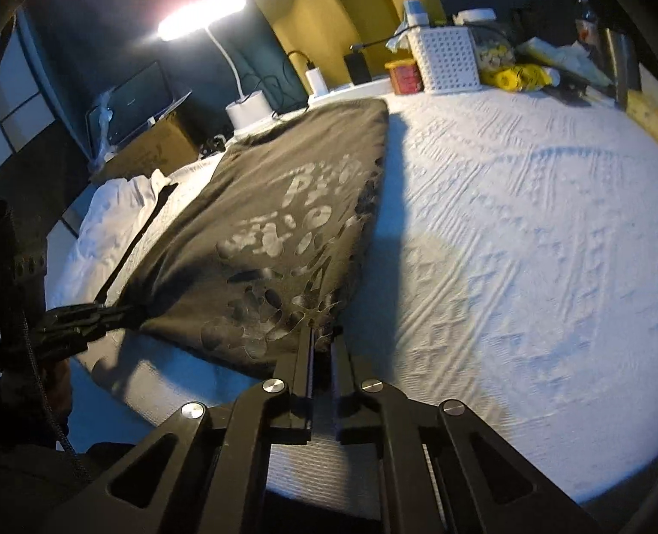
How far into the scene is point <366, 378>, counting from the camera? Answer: The depth is 8.0 centimetres.
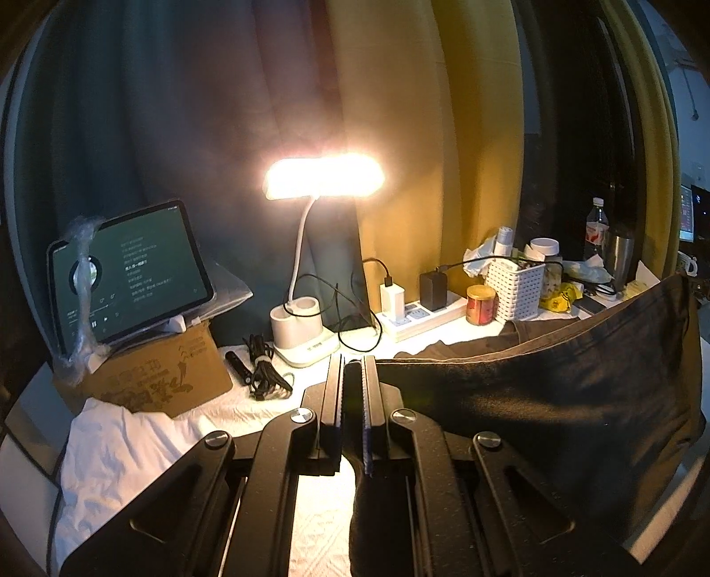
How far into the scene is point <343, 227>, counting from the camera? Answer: The depth is 44.4 centimetres.
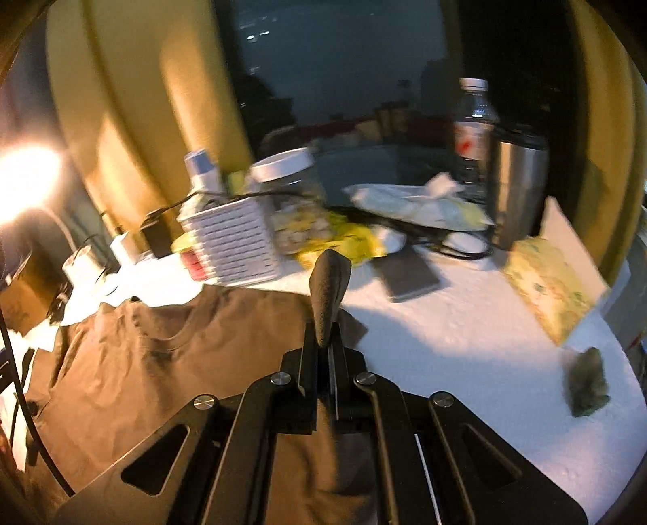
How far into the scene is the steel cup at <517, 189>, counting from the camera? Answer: The depth is 21.9 centimetres.
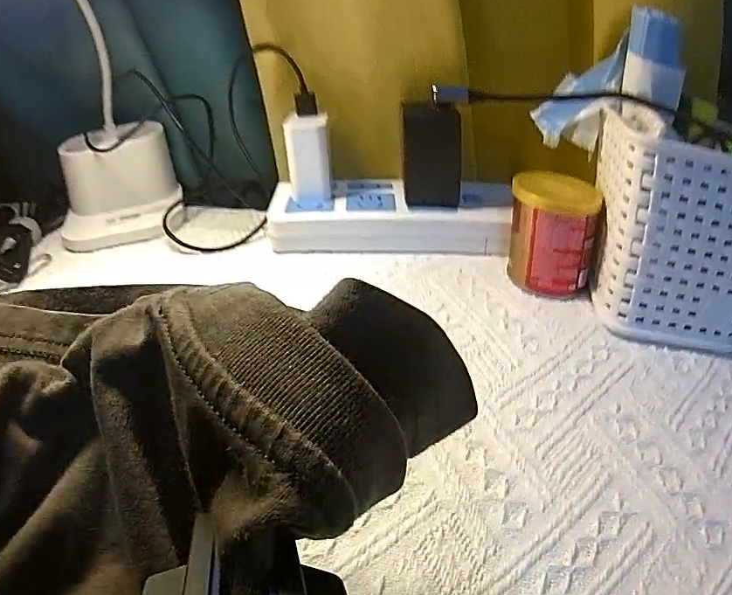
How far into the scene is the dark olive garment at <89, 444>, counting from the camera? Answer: The depth is 12.2 centimetres.
